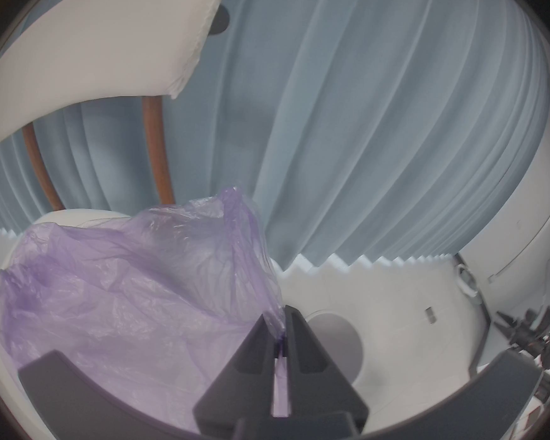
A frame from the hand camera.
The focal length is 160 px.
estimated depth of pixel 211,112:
26 cm
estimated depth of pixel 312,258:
70 cm
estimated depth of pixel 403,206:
52 cm
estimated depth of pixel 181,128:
23 cm
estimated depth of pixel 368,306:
68 cm
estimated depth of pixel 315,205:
45 cm
